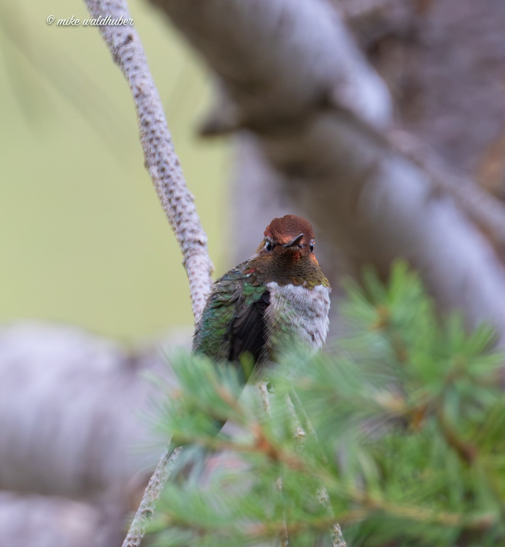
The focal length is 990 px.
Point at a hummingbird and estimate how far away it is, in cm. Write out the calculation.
Location: (268, 300)
Edges: (219, 358), (314, 235)
Size in pixels = sqrt((314 - 219)^2 + (358 - 235)^2) = 155 px
True size ≈ 5.1 cm
Depth = focal length * true size / size in pixels = 990 * 5.1 / 155 = 32.6 cm
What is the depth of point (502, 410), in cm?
20.8
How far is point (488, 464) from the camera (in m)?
0.208
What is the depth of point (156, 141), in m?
0.306
